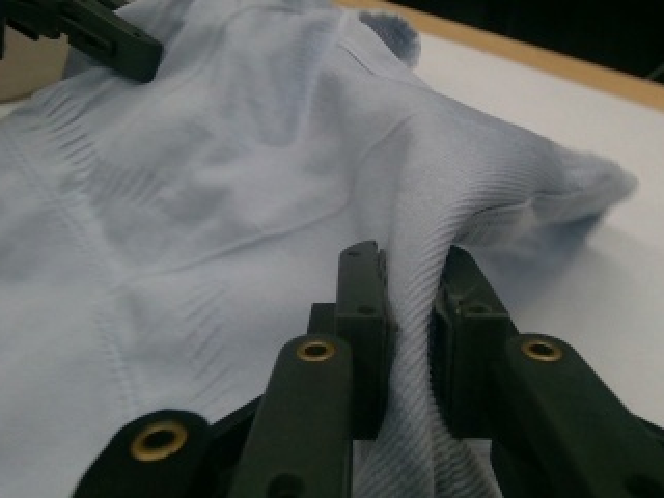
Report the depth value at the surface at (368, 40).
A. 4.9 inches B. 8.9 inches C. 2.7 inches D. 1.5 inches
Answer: B
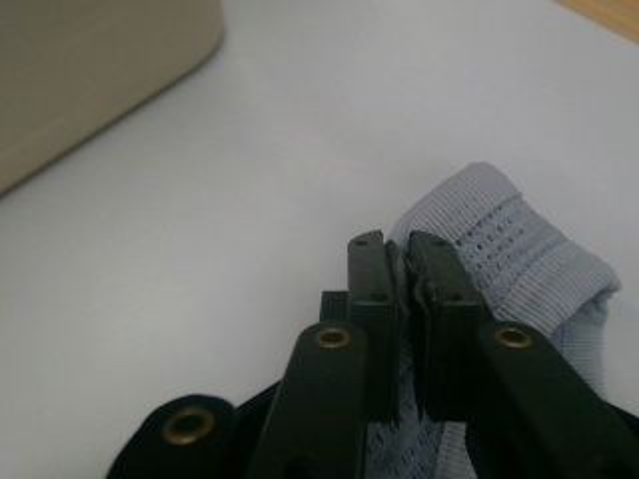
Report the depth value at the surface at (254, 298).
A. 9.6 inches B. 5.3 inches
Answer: B
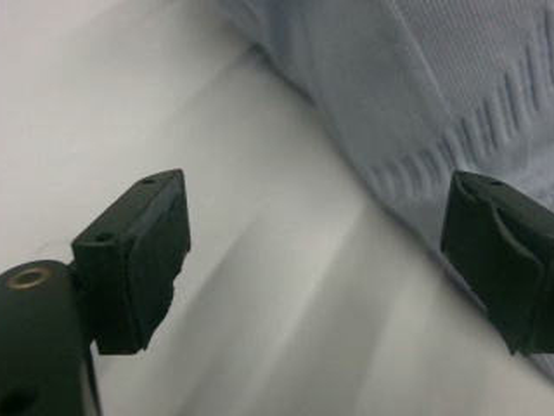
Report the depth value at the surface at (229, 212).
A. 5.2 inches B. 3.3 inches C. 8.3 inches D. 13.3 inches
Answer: A
